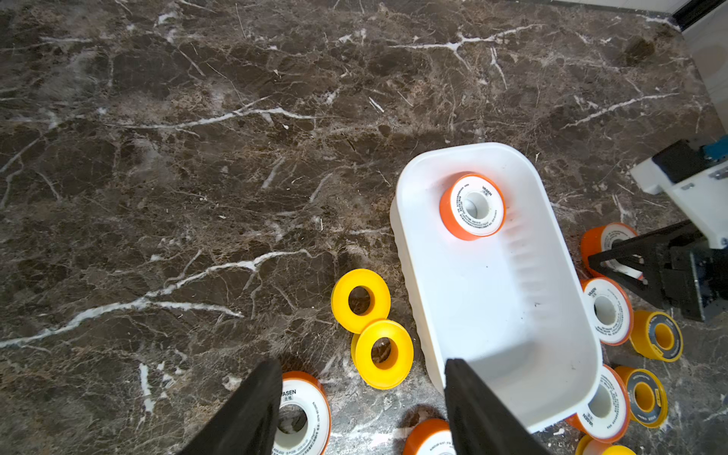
* **line length the white storage box at (494,289) to the spool at (471,203) (centimeters):** 9.8
* **camera depth of the spool at (471,203) (centimeters):** 29.9
* **estimated width of the spool at (471,203) (centimeters):** 7.0
* **viewer distance to the white storage box at (494,289) (centimeters):** 29.7
